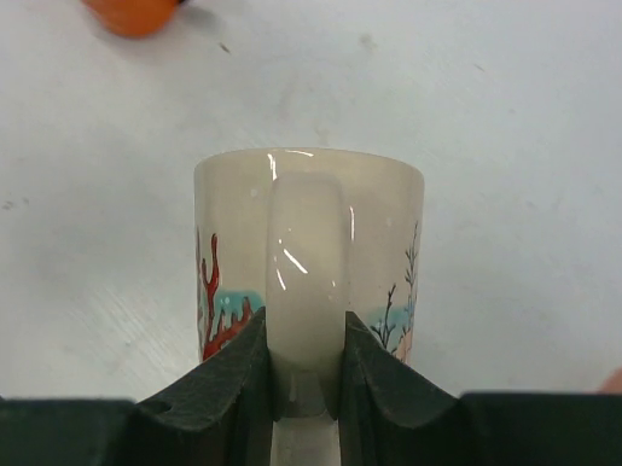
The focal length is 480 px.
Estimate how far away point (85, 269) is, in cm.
40.4
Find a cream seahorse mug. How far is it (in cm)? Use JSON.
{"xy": [309, 232], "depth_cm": 11.7}
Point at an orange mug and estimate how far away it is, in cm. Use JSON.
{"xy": [132, 4], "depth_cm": 38.8}
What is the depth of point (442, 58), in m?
0.418
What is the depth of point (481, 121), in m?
0.408
